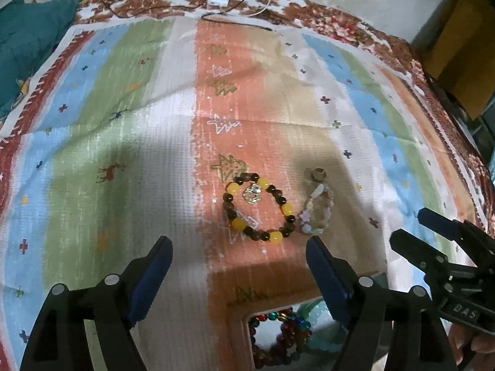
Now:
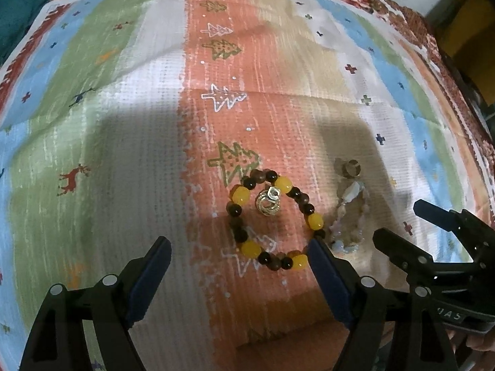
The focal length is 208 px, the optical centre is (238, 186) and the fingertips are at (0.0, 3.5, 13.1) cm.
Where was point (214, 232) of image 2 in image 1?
[213, 212]
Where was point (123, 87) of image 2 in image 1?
[151, 111]
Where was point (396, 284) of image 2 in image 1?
[365, 266]
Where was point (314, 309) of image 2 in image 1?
[289, 276]
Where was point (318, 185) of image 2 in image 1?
[290, 185]
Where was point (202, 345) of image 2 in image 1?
[199, 298]
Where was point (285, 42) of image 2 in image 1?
[271, 80]
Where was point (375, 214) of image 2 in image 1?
[340, 209]
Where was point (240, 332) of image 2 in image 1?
[230, 288]
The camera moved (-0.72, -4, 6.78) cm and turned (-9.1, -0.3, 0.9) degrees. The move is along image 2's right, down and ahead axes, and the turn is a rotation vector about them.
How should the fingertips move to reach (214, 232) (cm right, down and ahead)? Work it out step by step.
Same point in image 1: (213, 212)
Lens distortion: small
Corrected for the turn = (213, 212) rotated by (9.1, 0.3, -0.9) degrees = (214, 179)
Shift in y = 179 − 232 = -53 px
Pixels from centre = 179 − 186 = -7 px
Depth = (focal length × move down − pixels from centre × move ahead) / shift = (208 × (-4) − (-7) × 6.78) / (-53) = (-832 − (-47.46)) / (-53) = -784.54 / (-53) = 14.8 cm
Right of the camera = (x − centre x) × depth / focal length = (214 − 238) × 14.8 / 208 = -1.7 cm
Down from the camera = (y − centre y) × depth / focal length = (232 − 186) × 14.8 / 208 = 3.3 cm
Offset = (right, down, depth) − fingertips = (-1.7, 3.3, 14.8) − (0.0, 3.5, 13.1) = (-1.7, -0.2, 1.7) cm
Between the fingers? no
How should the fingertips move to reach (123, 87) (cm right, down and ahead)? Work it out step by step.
Same point in image 1: (151, 111)
Lens distortion: too large to triangulate
Estimated depth ≈ 15.4 cm
Right of the camera ≈ -10.6 cm
Down from the camera ≈ -9.1 cm
Offset = (right, down, depth) − fingertips = (-10.6, -9.1, 15.4) − (0.0, 3.5, 13.1) = (-10.6, -12.6, 2.3) cm
Between the fingers? no
